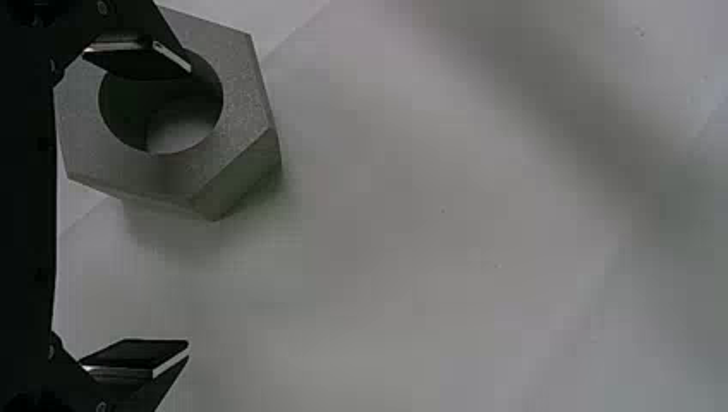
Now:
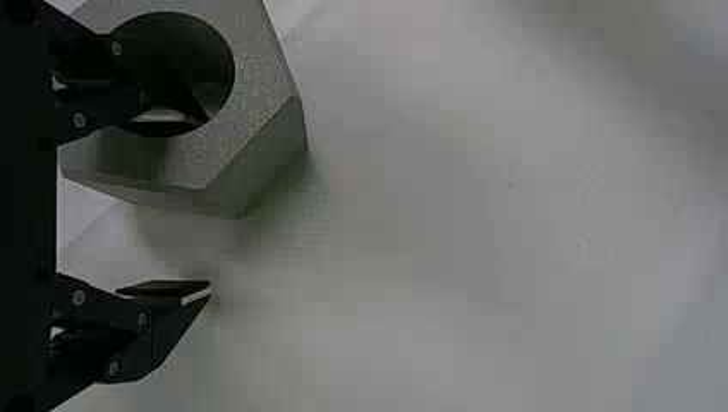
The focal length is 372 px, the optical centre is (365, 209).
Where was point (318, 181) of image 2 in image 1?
[290, 189]
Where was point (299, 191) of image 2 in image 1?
[273, 197]
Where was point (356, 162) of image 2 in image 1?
[324, 174]
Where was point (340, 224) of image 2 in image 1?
[307, 228]
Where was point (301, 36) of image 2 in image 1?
[281, 58]
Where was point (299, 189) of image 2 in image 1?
[273, 196]
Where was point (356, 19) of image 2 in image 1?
[331, 45]
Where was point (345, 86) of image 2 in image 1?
[318, 106]
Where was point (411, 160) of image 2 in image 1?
[371, 175]
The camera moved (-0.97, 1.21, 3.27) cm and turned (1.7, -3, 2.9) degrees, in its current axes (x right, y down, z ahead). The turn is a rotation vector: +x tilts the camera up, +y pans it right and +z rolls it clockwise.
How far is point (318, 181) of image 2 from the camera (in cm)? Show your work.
Same point in image 1: (290, 189)
Lens distortion: small
With the camera's turn undone = (290, 189) rotated by (-1.7, 3, -2.9) degrees = (310, 203)
Parallax in y = 203 - 181 = 22 px
Pixels from centre = 203 - 209 = -6 px
Depth = (focal length * move down - pixels from centre * move ahead) / parallax = (372 * 1.21 - (-6) * 3.27) / 22 = (450.12 - (-19.62)) / 22 = 469.74 / 22 = 21.4 cm
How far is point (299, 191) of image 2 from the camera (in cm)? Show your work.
Same point in image 1: (273, 197)
Lens distortion: small
With the camera's turn undone = (273, 197) rotated by (-1.7, 3, -2.9) degrees = (293, 212)
Parallax in y = 212 - 191 = 21 px
Pixels from centre = 212 - 209 = 3 px
Depth = (focal length * move down - pixels from centre * move ahead) / parallax = (372 * 1.21 - 3 * 3.27) / 21 = (450.12 - 9.81) / 21 = 440.31 / 21 = 21.0 cm
